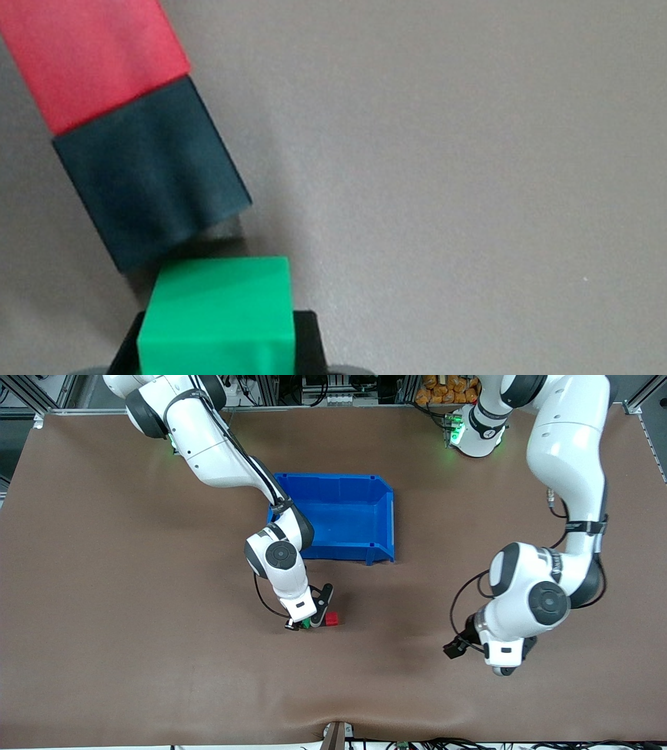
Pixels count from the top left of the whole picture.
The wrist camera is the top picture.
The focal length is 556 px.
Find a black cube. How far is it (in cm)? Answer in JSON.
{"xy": [152, 187], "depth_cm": 12.4}
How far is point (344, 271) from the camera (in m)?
0.176
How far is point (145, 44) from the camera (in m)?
0.124
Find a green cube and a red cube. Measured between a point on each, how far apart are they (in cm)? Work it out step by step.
Green cube: at (221, 358), depth ~ 12.6 cm
Red cube: at (84, 28), depth ~ 12.1 cm
Difference in the image plane ~ 8.0 cm
Depth difference = 12.6 - 12.1 = 0.5 cm
Distance = sqrt(difference in the image plane**2 + depth difference**2) = sqrt(8.0**2 + 0.5**2) = 8.0 cm
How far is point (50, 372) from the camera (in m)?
0.160
